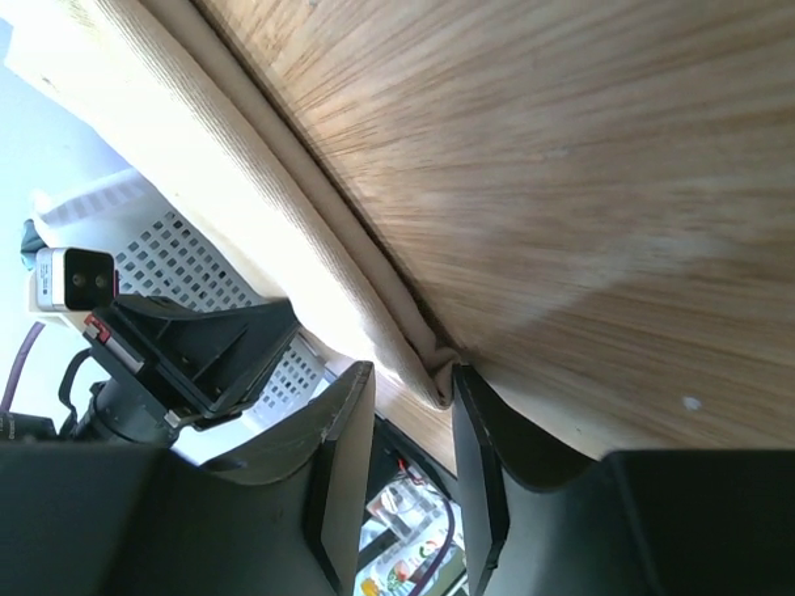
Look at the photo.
**What lateral offset separates the tan cloth at (144, 70) from the gripper's fingertips in centimeters? No need to be exact.**
Around 6 cm left.

**Find the distance between the tan cloth at (144, 70) and the camera. Measure in centimeters. No need to be exact.**
It's 11 cm away.

